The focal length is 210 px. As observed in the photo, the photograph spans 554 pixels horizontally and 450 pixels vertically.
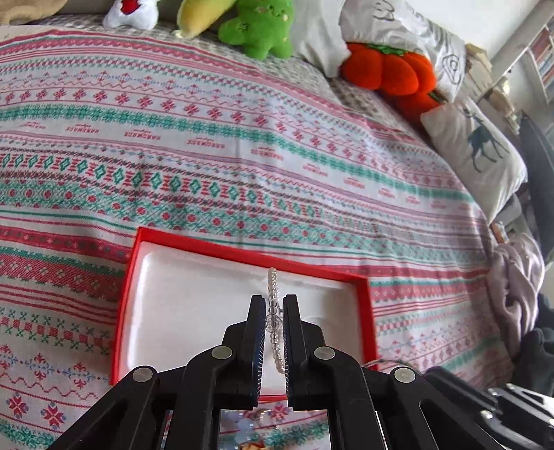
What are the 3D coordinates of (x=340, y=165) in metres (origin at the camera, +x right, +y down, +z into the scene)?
(0.092, -0.097, 0.351)

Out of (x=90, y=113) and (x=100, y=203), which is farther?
(x=90, y=113)

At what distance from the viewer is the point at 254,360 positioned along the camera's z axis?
75 millimetres

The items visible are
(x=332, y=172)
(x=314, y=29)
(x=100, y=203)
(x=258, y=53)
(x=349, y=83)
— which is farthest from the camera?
(x=349, y=83)

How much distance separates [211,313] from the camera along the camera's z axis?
0.501 feet

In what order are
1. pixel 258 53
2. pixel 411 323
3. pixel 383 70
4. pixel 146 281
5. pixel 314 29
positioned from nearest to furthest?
pixel 146 281, pixel 411 323, pixel 258 53, pixel 314 29, pixel 383 70

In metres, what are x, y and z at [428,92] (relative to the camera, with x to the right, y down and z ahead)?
(0.486, -0.452, 0.615)

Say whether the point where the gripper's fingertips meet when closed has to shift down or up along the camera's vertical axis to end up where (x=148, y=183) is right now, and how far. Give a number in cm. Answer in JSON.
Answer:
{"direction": "up", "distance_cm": 7.7}

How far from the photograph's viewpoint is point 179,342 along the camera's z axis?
5.26 inches

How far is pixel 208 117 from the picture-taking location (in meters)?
0.268

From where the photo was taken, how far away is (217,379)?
0.067 m

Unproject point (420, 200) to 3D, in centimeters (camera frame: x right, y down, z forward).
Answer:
(26.8, -6.0, 41.5)

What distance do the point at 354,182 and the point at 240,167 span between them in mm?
182

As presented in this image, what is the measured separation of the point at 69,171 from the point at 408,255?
417 millimetres

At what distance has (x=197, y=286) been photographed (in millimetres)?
155

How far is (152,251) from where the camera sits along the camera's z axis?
14.5 centimetres

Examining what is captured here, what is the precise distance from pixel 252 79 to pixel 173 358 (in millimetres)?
343

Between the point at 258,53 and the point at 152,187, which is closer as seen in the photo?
the point at 152,187

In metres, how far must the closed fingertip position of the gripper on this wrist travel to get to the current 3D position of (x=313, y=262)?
0.120

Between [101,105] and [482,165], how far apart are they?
2.928ft

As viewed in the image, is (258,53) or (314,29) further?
(314,29)

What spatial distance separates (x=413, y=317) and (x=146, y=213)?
32.3 centimetres

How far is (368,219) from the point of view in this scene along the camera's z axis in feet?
1.117

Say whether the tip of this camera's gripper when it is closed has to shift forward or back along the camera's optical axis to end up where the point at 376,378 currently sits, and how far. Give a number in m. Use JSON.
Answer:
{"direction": "back", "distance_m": 0.064}

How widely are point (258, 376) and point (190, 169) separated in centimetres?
20.2

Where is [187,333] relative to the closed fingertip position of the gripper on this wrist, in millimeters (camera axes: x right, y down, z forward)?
(-55, 27, 8)

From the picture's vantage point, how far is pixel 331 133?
0.356 meters
